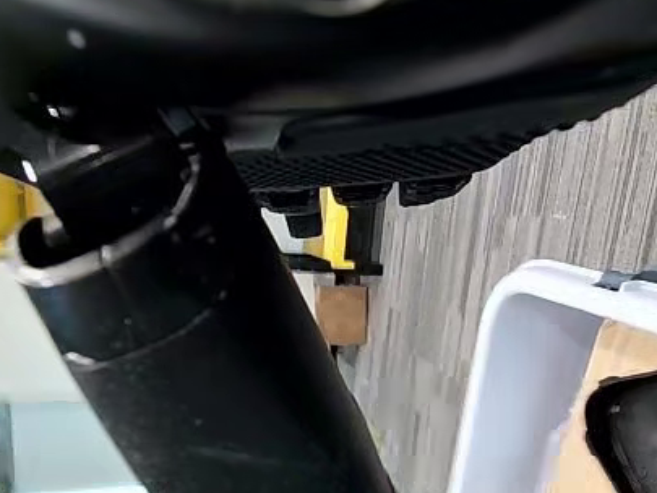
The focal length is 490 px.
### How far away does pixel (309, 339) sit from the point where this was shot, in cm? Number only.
7

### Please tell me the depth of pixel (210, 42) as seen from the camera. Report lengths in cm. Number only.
5

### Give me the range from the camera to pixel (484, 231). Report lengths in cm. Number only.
121

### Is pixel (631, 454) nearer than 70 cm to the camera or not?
Yep

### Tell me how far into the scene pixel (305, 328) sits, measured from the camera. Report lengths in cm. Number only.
7

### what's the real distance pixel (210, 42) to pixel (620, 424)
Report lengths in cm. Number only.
44

